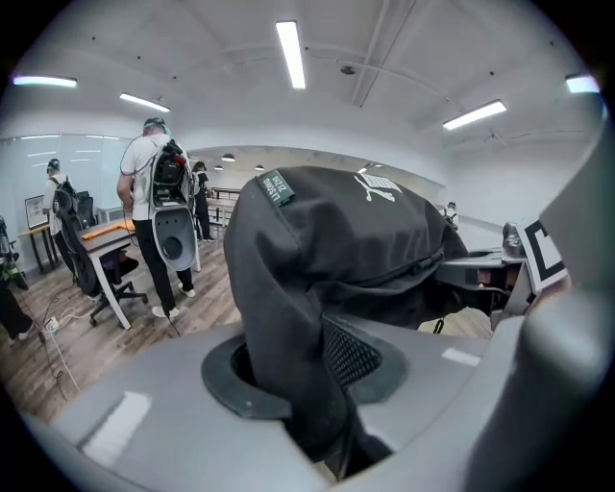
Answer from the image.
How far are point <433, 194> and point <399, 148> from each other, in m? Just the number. 1.9
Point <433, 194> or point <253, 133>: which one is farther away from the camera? point <433, 194>
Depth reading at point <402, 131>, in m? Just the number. 2.5
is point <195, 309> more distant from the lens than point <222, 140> No.
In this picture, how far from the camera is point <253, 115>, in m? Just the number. 2.6
